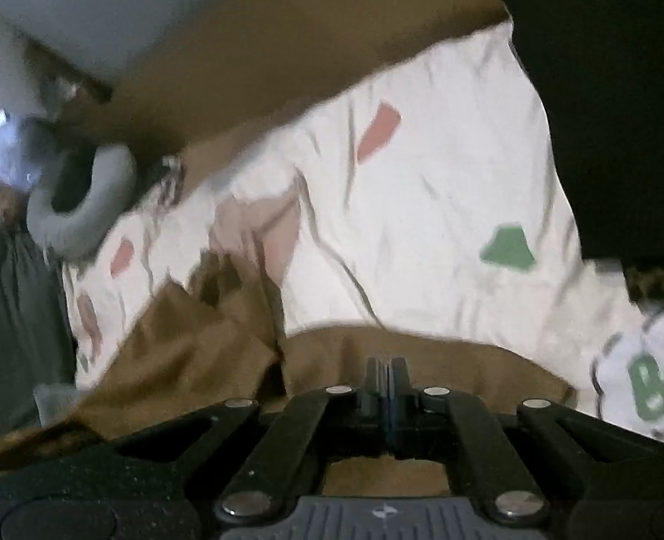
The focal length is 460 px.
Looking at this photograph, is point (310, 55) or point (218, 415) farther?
point (310, 55)

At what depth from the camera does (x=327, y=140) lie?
23.60 inches

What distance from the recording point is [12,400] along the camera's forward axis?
80.1 cm

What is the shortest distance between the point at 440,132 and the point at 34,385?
94.0 centimetres

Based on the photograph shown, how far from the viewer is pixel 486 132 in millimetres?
428

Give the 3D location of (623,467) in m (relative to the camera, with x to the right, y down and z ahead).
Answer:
(0.044, 0.031, 0.057)

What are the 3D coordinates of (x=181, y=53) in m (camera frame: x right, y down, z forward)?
(-0.253, -0.345, 0.670)

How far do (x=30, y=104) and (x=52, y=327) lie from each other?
46.8 cm

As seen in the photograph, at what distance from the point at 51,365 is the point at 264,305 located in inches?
26.25

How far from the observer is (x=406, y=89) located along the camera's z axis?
530 mm

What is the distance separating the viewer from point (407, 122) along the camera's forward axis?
51.0cm

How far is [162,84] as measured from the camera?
0.758m

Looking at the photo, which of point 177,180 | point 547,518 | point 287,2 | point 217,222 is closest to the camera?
point 547,518

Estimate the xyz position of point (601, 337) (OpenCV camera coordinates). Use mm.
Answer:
(193, 50, 294)

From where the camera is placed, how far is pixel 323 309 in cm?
49.4

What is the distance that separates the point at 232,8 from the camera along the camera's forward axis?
0.558 m

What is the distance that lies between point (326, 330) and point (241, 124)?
0.525m

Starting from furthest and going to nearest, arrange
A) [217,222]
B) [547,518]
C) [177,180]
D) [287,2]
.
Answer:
[177,180] > [217,222] > [287,2] > [547,518]

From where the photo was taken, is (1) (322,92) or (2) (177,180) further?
(2) (177,180)

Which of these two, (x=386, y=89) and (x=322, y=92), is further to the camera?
(x=322, y=92)

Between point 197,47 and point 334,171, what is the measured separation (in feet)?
1.077

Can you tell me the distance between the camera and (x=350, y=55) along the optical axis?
23.70 inches

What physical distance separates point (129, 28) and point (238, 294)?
1.698 feet
